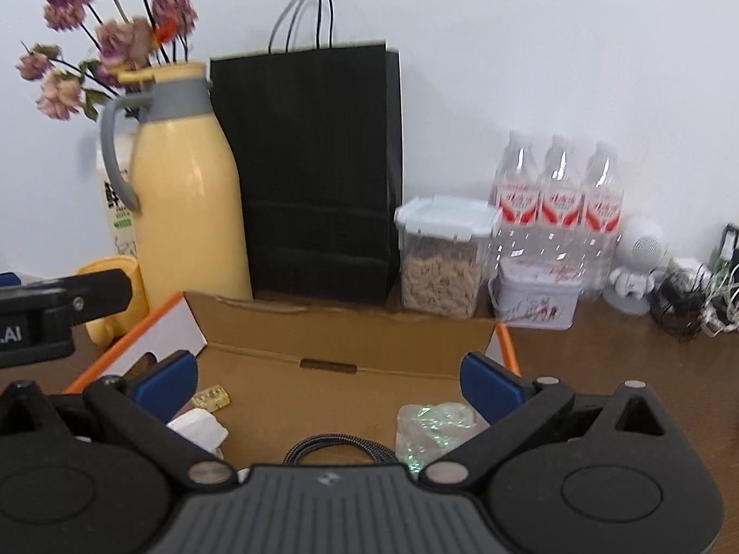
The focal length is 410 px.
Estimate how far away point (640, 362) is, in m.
0.364
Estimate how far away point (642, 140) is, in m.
0.438
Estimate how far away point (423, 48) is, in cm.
49.9
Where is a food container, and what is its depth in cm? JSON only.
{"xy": [445, 233], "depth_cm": 44.2}
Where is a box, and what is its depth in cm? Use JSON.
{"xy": [301, 373], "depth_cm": 39.9}
